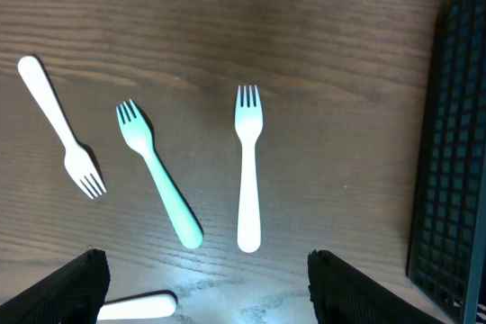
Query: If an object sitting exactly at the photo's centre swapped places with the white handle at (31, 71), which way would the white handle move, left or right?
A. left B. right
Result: B
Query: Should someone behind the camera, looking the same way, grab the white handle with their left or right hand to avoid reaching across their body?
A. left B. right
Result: A
